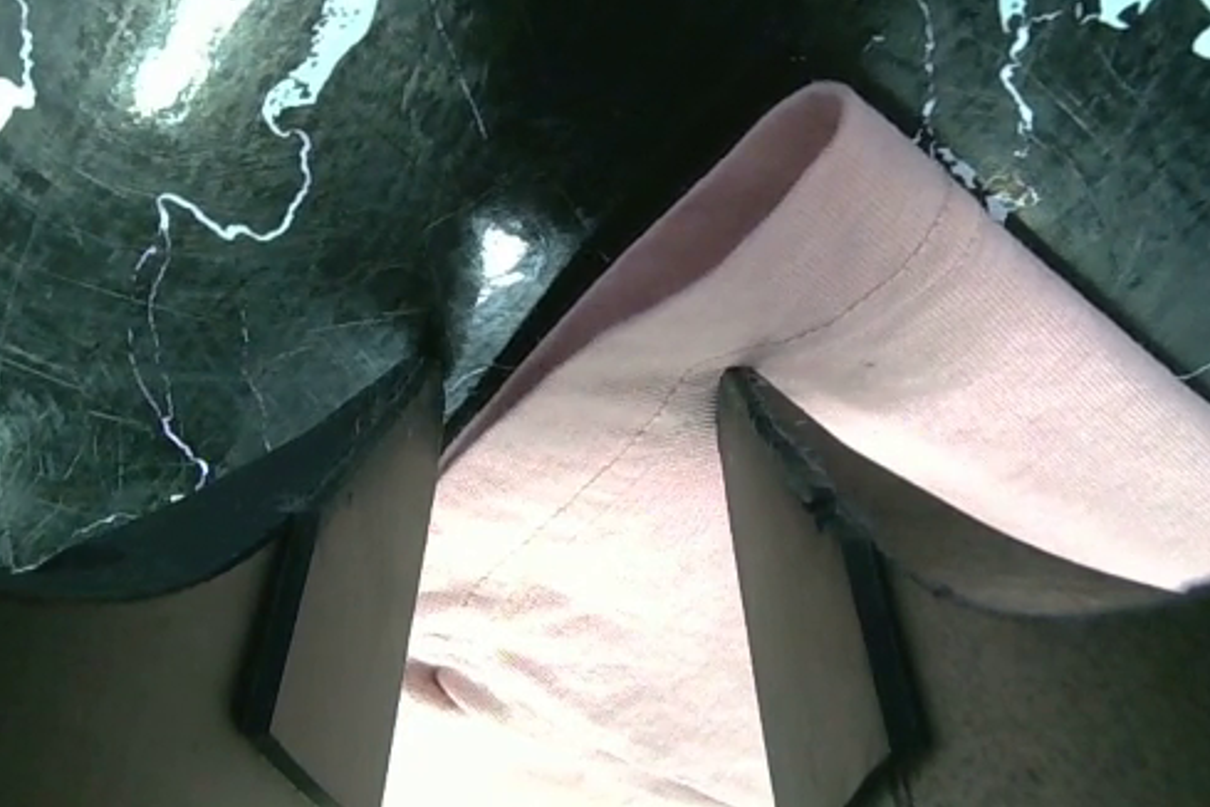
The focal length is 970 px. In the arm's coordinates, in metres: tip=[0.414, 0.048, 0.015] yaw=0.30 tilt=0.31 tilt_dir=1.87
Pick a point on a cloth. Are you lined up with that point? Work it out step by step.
Cloth: at (577, 709)
Going straight down, the gripper lands at: (577, 384)
Offset right in the picture ≈ 0.000 m
Offset up in the picture ≈ -0.085 m
Picture right, in the arm's axes = (cos(yaw), sin(yaw)) = (cos(0.30), sin(0.30)) = (0.955, 0.296)
Picture up, in the arm's axes = (-sin(yaw), cos(yaw)) = (-0.296, 0.955)
Move = offset right × picture right + offset up × picture up = 0.000 × (0.955, 0.296) + (-0.085) × (-0.296, 0.955) = (0.025, -0.081) m
Goal = tip + move = (0.414, 0.048) + (0.025, -0.081) = (0.439, -0.033) m
Distance to move = √(0.025² + (-0.081)²) = 0.085 m
Lined up (within 0.02 m)? 0.085 ≥ 0.02, so no
